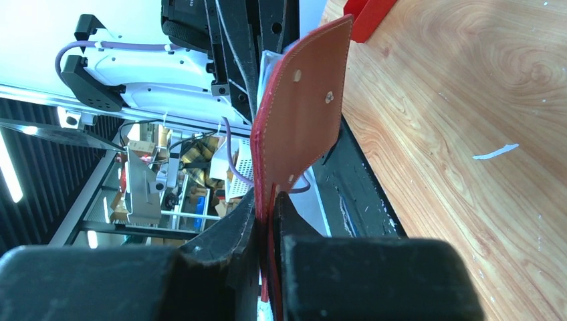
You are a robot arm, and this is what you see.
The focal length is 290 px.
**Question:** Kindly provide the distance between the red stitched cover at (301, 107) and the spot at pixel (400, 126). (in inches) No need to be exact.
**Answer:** The distance is about 8 in.

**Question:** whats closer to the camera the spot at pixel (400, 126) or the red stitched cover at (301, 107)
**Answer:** The red stitched cover at (301, 107), it seems.

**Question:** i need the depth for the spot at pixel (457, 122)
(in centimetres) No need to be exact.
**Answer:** Looks like 24 cm.

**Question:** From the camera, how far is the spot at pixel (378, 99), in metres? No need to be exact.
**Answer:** About 0.37 m from the camera.

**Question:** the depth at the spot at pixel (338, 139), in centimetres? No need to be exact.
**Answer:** Close to 46 cm.

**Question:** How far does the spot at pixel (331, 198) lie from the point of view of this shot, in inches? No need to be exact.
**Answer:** It's 17 in away.

